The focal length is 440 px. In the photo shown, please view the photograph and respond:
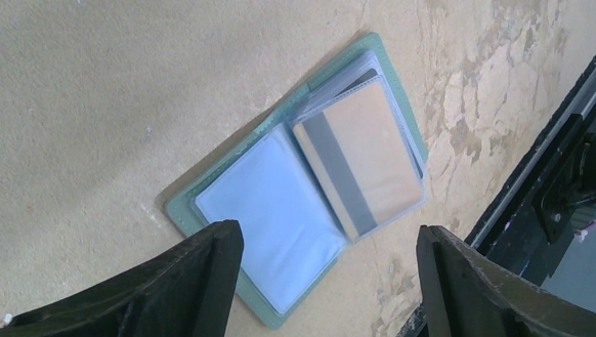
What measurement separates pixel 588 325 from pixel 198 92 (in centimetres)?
19.0

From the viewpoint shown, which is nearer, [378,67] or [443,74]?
[378,67]

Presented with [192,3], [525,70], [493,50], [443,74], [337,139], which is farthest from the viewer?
[525,70]

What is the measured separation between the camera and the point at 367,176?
0.26m

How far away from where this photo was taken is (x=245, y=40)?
0.23 meters

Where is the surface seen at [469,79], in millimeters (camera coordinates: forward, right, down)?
(338, 137, -71)

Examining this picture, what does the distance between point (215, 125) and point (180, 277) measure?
134 millimetres

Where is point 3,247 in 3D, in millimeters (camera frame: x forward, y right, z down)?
(186, -114, 31)

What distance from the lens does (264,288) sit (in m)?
0.25

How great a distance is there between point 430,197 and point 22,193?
0.26 metres

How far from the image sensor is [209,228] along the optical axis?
0.442 ft

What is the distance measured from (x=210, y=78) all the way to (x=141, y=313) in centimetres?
15.5

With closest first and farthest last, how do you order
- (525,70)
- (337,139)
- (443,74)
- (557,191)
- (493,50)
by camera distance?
(337,139) < (443,74) < (493,50) < (525,70) < (557,191)

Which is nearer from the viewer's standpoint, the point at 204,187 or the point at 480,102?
the point at 204,187

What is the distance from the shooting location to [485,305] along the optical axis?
78mm

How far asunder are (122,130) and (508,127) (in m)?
0.32

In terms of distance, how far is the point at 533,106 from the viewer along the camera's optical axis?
402 millimetres

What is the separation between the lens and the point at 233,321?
25.1cm

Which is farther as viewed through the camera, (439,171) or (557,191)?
(557,191)

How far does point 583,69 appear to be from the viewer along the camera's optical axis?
0.45 m

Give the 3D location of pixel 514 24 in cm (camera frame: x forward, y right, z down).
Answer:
(36.0, 18.8, -12.6)

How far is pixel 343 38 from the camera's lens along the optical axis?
0.26 m

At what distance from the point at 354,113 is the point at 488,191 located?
0.673ft
